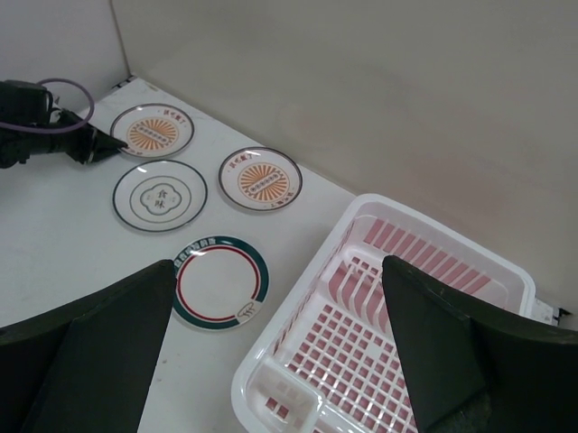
Checking: how far is point column 138, row 223 from my camera right now? I need it in metres. Just the number.
=> 0.673
point column 514, row 266 or point column 204, row 50 nearer to camera
=> point column 514, row 266
How far does point column 514, row 266 sit from point column 104, row 115? I need it in metres. Just the number.
=> 0.888
How far is point column 404, row 244 from me, looking through this camera? I need it in metres. Just the number.
=> 0.643
What distance separates point column 404, row 244 from point column 138, row 223? I need it in metres. Just the number.
=> 0.495
Which one is more in the foreground, point column 427, row 351 or point column 104, row 115?
=> point column 427, row 351
Give the depth of point column 183, row 142 relative to the camera. I need it in metres. Just the number.
=> 0.804
